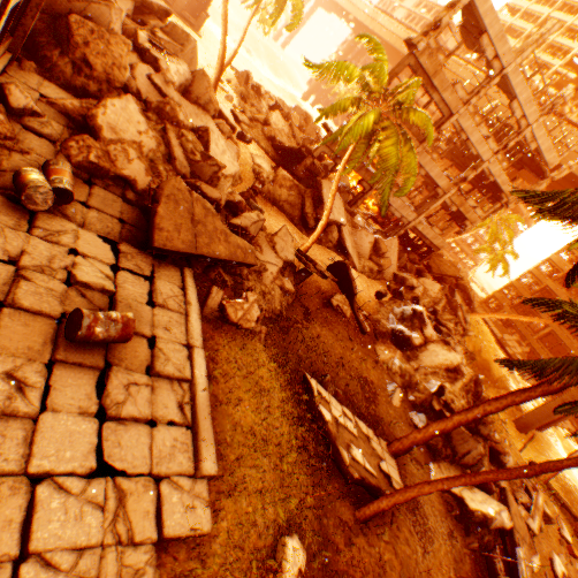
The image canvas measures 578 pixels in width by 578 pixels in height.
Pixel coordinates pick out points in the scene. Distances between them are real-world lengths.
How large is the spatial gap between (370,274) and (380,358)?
22.7 ft

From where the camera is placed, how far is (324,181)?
795 inches

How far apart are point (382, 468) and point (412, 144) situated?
1197 cm

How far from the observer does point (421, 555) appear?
10.5m

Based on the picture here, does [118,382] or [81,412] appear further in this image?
[118,382]

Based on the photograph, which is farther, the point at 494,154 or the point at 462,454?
the point at 494,154

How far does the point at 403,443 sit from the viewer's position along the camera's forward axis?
38.7ft

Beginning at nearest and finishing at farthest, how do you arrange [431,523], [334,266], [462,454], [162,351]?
[162,351]
[431,523]
[462,454]
[334,266]

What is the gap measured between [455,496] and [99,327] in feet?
42.4

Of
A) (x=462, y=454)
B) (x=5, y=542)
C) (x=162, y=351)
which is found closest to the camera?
(x=5, y=542)

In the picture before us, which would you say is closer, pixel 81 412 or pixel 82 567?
pixel 82 567

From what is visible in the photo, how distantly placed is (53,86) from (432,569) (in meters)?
17.0

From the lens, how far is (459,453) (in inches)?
561

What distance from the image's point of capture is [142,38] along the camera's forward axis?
12.8 meters

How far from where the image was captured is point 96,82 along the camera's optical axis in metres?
10.9

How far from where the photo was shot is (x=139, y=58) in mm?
12788

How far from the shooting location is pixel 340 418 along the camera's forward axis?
11.2 metres

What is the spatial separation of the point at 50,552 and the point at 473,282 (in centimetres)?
7731

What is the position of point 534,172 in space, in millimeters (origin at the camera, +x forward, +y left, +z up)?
(27125, -18863, 9011)

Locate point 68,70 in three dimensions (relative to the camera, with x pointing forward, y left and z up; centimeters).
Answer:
(1046, 644, 640)

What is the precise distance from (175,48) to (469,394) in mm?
20167

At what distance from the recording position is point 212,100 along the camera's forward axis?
1572 centimetres

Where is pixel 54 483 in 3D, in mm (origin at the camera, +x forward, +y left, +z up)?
(5106, 3047, -2501)
